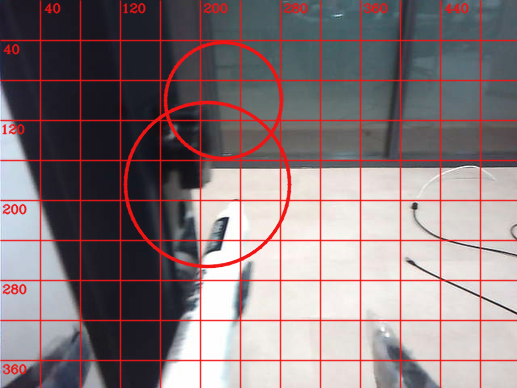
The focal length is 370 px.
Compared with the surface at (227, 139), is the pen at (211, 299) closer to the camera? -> Yep.
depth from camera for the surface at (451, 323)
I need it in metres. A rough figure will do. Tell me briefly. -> Depth: 1.2 m.
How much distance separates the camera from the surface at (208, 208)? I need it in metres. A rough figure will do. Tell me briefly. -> Its depth is about 1.8 m.
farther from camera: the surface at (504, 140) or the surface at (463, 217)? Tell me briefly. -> The surface at (504, 140), it's more distant.
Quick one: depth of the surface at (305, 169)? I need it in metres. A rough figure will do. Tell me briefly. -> Maybe 2.2 m.
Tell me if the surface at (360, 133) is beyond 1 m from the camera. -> Yep.
